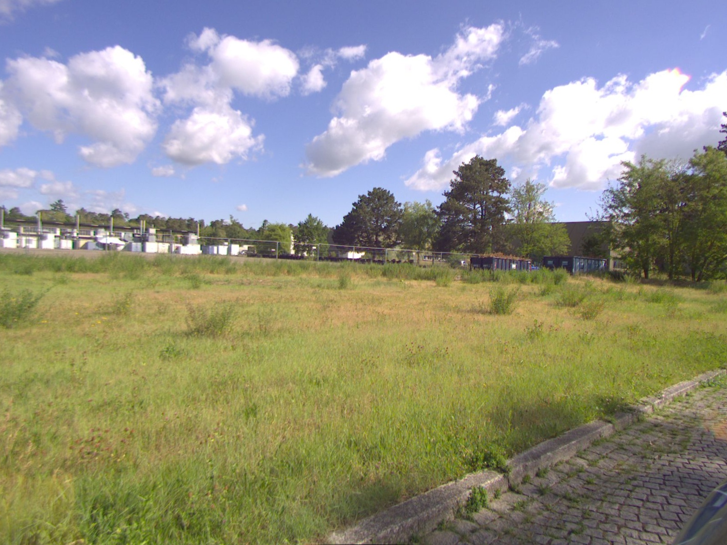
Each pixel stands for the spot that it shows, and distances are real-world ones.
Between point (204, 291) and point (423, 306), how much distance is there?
22.3 feet

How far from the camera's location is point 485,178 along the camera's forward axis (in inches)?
2922

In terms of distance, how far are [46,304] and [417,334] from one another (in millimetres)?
8016

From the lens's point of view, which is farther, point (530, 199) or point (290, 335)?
point (530, 199)

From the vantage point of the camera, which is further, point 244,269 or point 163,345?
point 244,269

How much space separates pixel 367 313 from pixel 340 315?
809 mm

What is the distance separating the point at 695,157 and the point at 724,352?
33650 mm

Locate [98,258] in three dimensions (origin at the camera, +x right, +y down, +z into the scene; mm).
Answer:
(-12802, -640, 21862)

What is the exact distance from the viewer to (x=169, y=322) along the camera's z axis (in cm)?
872

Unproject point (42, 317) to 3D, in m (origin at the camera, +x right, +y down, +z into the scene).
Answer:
(-6.06, 0.81, 8.55)

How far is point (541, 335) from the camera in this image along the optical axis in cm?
836

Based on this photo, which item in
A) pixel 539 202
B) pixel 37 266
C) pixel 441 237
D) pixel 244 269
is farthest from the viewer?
pixel 441 237

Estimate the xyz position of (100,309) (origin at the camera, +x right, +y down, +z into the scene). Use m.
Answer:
(-5.74, 0.76, 9.89)

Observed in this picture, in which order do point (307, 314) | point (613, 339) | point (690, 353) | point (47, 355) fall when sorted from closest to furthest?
point (47, 355) < point (690, 353) < point (613, 339) < point (307, 314)

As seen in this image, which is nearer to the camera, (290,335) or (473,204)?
(290,335)

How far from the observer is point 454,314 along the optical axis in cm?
1162

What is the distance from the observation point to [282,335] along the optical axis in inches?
314

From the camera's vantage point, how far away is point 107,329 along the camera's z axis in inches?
302

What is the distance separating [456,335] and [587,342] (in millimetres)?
2352

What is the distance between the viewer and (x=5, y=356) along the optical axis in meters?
5.62

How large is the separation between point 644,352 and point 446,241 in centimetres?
6731

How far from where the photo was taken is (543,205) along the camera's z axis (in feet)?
226

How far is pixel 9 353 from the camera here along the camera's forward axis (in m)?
5.73
